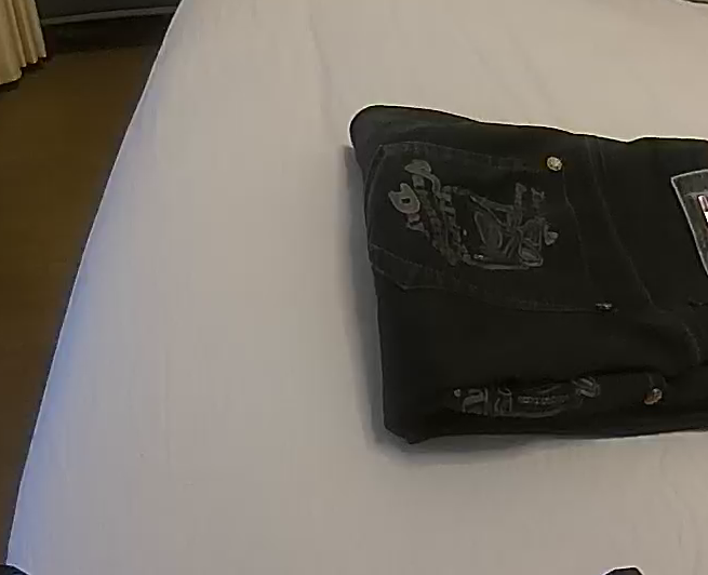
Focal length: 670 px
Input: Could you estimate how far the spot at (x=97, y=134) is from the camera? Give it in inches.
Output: 59.9 inches
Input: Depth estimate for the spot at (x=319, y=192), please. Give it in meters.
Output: 0.453 meters
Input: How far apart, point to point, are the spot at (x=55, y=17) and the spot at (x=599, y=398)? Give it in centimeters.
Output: 188.3 centimeters
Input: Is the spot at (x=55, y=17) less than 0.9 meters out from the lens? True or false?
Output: False
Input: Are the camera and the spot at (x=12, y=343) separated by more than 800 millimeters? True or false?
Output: True
